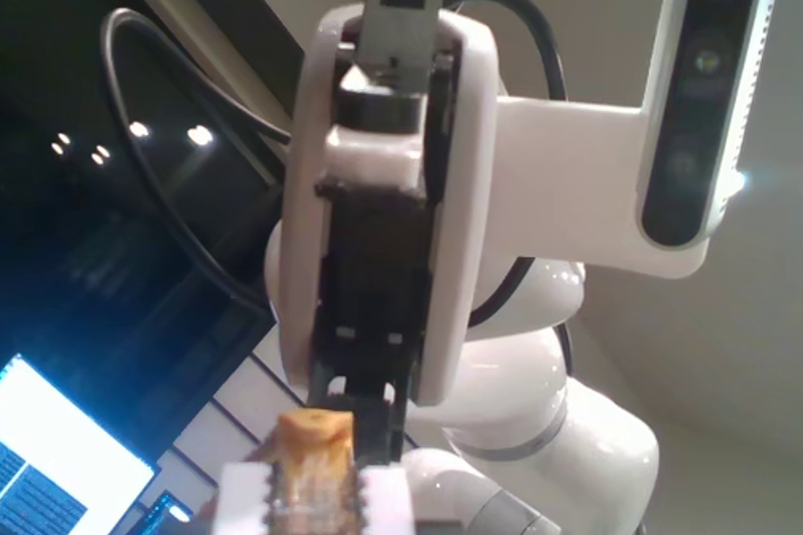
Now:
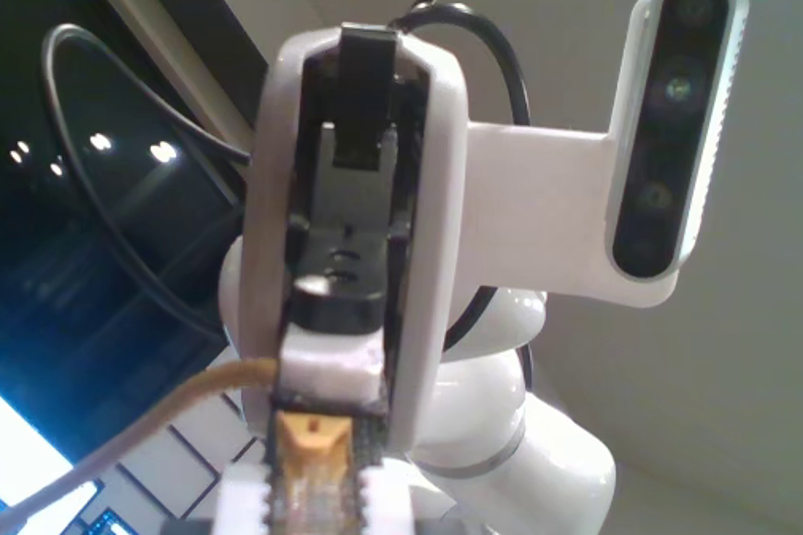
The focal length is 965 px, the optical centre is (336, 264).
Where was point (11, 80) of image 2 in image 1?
[47, 73]
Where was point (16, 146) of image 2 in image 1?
[57, 139]
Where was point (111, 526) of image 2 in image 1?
[170, 508]
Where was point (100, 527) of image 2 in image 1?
[159, 510]
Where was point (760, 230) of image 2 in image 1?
out of view
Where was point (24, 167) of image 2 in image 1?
[65, 159]
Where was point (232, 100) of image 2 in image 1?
[265, 81]
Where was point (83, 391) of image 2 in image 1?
[135, 377]
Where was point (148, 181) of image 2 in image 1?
[187, 165]
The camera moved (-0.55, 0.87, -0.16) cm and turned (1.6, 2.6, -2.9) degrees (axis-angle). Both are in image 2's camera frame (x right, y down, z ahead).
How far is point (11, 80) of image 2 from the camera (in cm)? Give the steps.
Same point in image 1: (47, 73)
Lens distortion: small
Corrected for the turn = (47, 73) rotated by (-1.6, -2.6, 2.9) degrees = (10, 83)
Shift in y = 83 - 80 = 3 px, too small to triangulate
Depth by eye ~ 297.6 cm
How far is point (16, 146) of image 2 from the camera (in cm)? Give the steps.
Same point in image 1: (57, 139)
Lens distortion: small
Corrected for the turn = (57, 139) rotated by (-1.6, -2.6, 2.9) degrees = (16, 150)
Shift in y = 150 - 146 = 4 px, too small to triangulate
Depth by eye ~ 299.6 cm
